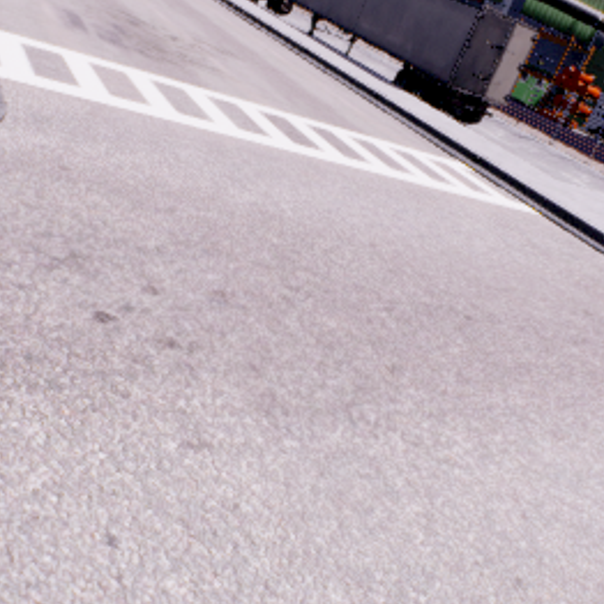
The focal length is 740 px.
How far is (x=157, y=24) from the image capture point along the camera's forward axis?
19028 mm

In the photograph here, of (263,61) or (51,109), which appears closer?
(51,109)

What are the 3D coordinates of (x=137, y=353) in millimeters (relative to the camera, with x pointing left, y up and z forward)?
(1089, -325, 5042)

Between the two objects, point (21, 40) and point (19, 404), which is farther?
point (21, 40)

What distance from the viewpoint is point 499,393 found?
6.56 metres

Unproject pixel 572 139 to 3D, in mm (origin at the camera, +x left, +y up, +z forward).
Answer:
(-11804, 7137, 30987)

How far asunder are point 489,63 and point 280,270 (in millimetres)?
19429

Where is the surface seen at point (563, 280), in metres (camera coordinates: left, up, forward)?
(-3.97, 0.37, 10.94)

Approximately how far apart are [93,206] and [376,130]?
435 inches

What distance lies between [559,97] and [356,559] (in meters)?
40.3

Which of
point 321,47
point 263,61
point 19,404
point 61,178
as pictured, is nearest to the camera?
point 19,404

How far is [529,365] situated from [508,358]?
0.24 metres

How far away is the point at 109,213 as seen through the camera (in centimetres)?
696

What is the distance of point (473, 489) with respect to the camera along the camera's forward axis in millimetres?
5040

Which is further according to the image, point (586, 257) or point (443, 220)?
point (586, 257)

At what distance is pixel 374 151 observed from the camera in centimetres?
1452

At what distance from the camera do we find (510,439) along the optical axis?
5867 mm

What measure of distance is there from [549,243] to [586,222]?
2.22m

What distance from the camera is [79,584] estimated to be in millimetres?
3312

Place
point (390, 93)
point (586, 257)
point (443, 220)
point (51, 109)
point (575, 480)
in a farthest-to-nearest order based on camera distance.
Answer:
1. point (390, 93)
2. point (586, 257)
3. point (443, 220)
4. point (51, 109)
5. point (575, 480)

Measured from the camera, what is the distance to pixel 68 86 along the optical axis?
10.4m

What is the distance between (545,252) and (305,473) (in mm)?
8795

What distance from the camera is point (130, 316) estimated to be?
5434 mm
